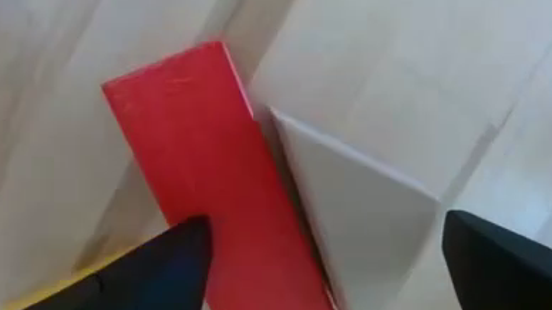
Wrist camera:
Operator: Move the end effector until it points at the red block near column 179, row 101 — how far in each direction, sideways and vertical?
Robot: left 0.032 m, up 0.032 m
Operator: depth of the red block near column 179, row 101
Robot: about 0.099 m
